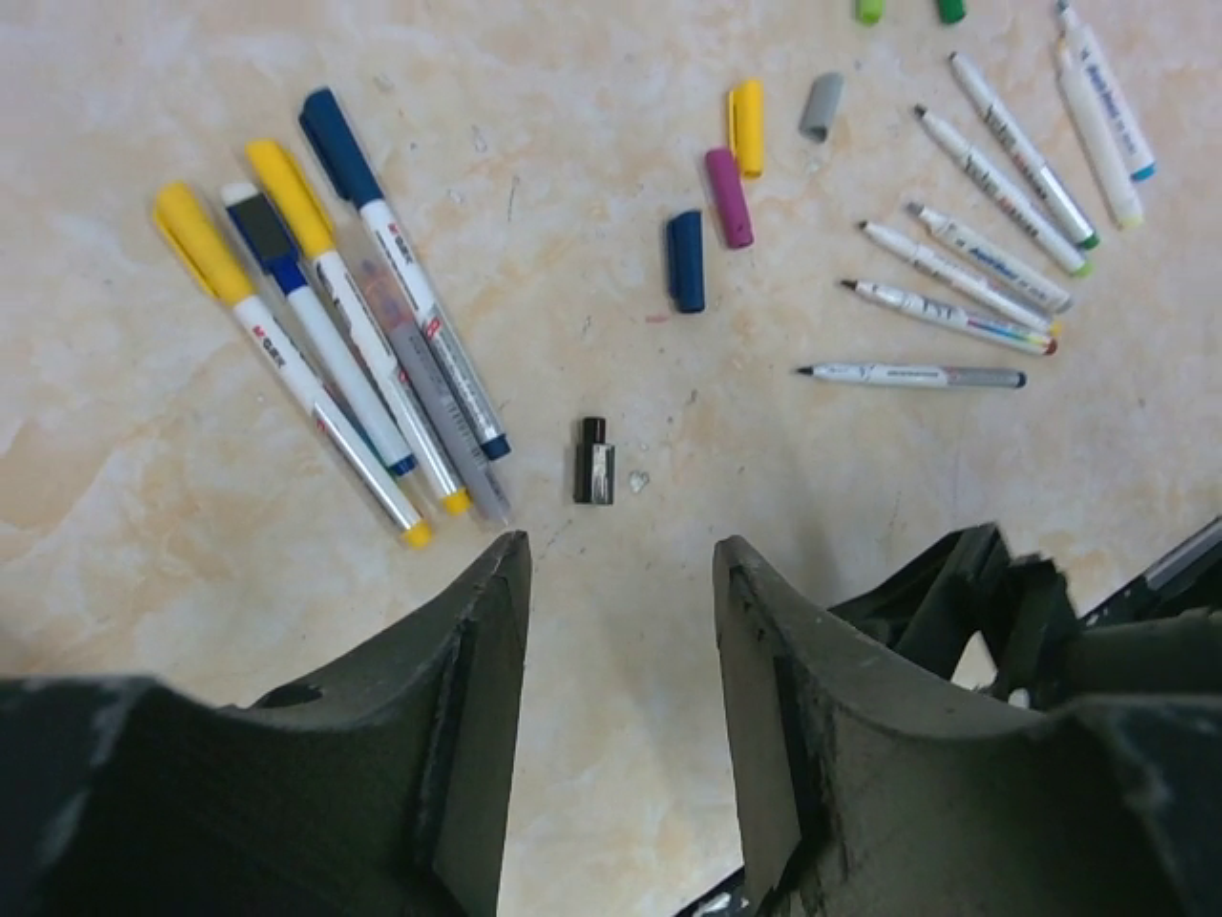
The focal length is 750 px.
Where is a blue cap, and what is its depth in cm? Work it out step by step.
Pixel: (325, 125)
Edge pixels: (309, 93), (364, 205)
Size in the image = sqrt((364 - 309)^2 + (205 - 93)^2) = 125 px
Actual size: about 4.1 cm
Depth = focal length * actual size / size in the image = 750 * 4.1 / 125 = 24.6 cm
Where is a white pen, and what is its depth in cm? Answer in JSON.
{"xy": [1003, 191], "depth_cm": 38.0}
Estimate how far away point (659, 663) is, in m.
0.299
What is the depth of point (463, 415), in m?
0.267
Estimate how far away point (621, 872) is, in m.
0.287
